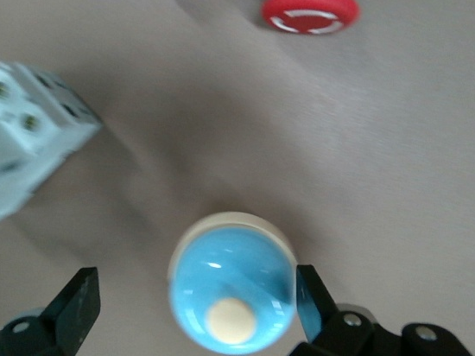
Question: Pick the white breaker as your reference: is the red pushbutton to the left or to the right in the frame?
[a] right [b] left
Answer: [a] right

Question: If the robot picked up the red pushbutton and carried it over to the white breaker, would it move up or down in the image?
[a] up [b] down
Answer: [b] down

